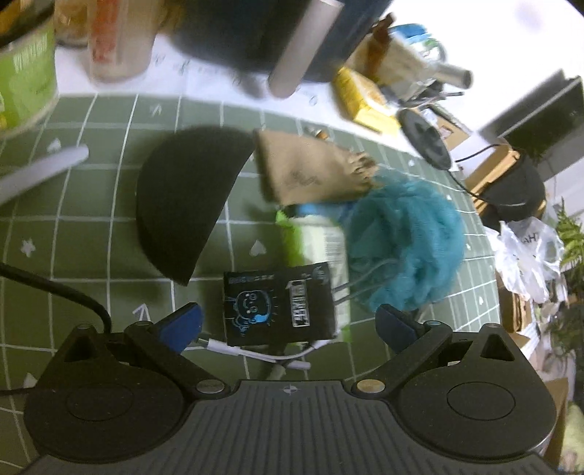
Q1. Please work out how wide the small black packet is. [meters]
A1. 0.048 metres

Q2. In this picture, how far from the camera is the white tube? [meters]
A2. 0.213 metres

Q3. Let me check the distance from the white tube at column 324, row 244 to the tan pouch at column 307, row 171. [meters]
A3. 0.081 metres

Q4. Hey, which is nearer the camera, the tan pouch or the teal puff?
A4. the teal puff

